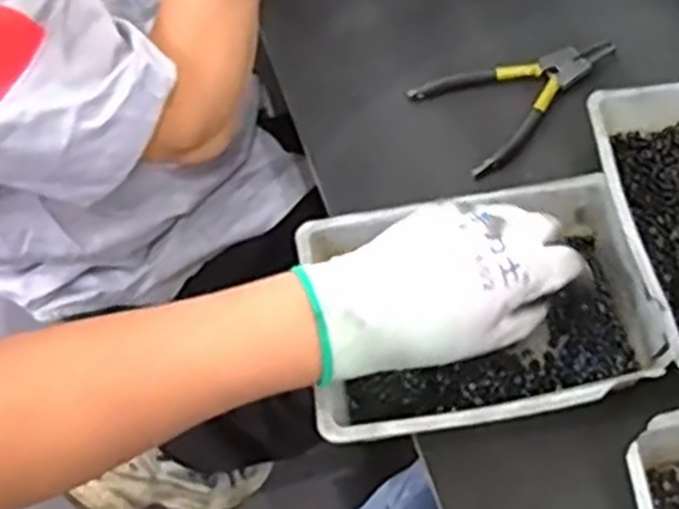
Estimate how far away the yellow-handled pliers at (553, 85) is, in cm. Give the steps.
Opposite edges: (407, 95), (615, 47)
Actual span parallel to the image plane ~ 16.2 cm
Span in the image = sqrt((615 - 407)**2 + (95 - 47)**2) = 213 px
Focal length ~ 850 px
Depth = focal length * actual span / span in the image = 850 * 16.2 / 213 = 64.6 cm
